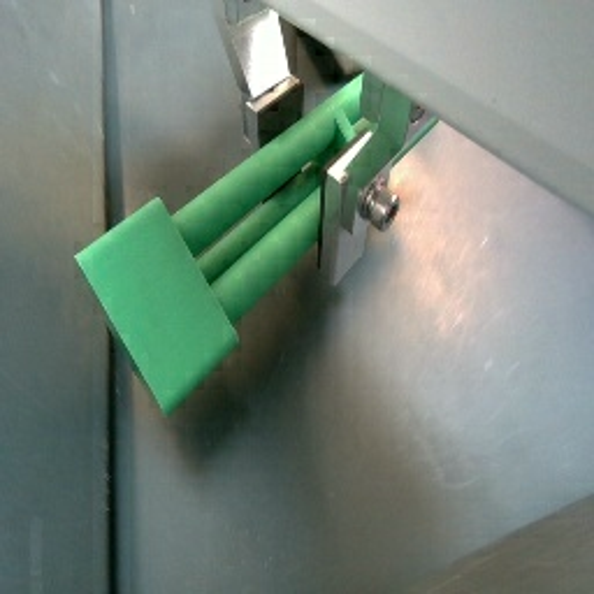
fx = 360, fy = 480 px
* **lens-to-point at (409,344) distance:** 149 mm
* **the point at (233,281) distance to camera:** 121 mm
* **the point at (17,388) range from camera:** 109 mm
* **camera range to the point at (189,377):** 103 mm
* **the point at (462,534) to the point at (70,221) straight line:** 175 mm
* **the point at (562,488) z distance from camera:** 123 mm
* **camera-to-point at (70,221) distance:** 153 mm
